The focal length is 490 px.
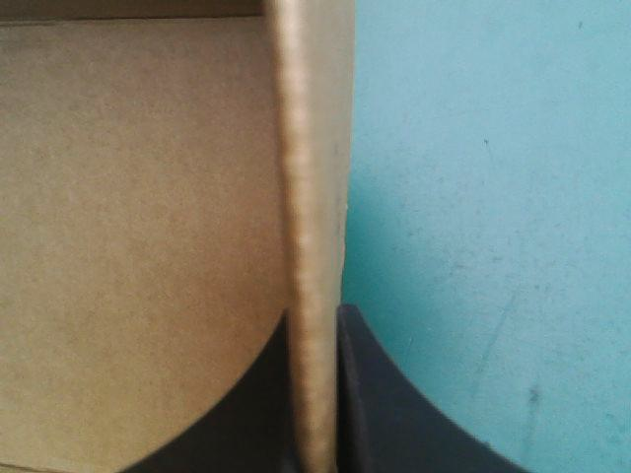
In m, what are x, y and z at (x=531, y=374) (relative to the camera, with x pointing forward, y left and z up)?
(0.274, -0.121, -0.090)

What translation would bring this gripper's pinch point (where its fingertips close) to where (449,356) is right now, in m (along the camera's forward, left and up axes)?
(0.161, -0.077, -0.050)

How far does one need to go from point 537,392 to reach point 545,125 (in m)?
0.152

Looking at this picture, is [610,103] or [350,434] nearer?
[350,434]

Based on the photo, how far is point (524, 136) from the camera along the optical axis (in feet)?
0.950

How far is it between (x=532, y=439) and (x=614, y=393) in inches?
1.99

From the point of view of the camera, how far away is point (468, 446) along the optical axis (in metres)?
0.066

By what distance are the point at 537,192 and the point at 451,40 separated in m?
0.107

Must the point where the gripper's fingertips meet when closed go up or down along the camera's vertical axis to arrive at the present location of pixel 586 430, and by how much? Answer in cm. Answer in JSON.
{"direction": "down", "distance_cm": 8.5}

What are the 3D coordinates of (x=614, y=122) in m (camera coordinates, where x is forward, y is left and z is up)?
(0.281, -0.172, 0.052)

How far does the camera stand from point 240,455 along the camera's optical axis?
0.204ft

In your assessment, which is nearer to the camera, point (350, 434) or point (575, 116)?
point (350, 434)

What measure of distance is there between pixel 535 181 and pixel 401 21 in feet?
0.424

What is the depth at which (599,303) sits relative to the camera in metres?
0.272

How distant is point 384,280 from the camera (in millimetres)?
294

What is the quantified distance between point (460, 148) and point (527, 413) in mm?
155

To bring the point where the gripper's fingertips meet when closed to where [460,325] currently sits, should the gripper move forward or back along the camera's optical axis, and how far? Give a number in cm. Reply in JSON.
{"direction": "forward", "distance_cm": 16.2}

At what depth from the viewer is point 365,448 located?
0.065m

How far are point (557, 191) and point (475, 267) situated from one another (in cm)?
6.4

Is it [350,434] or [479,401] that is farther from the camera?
[479,401]

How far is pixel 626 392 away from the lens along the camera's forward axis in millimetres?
265

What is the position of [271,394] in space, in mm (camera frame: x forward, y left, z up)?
(80, 7, -30)

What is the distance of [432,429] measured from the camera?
71 mm

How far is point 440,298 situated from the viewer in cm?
28.8

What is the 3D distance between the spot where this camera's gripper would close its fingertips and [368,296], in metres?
0.176
